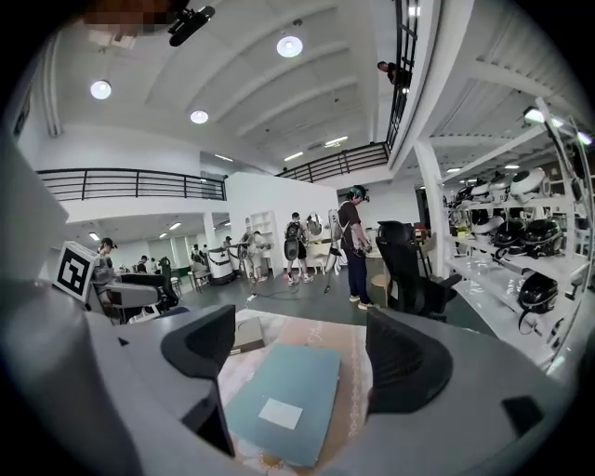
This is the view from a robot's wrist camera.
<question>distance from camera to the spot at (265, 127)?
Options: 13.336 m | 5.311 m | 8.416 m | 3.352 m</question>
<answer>5.311 m</answer>
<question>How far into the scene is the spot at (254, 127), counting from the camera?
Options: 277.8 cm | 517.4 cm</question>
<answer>517.4 cm</answer>
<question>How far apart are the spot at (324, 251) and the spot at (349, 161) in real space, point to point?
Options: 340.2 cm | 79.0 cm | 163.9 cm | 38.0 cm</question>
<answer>340.2 cm</answer>
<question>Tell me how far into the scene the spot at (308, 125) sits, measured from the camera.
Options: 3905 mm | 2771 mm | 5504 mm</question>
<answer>5504 mm</answer>
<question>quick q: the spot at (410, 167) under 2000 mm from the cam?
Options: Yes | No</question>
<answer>No</answer>
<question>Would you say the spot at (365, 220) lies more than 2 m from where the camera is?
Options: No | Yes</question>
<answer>Yes</answer>
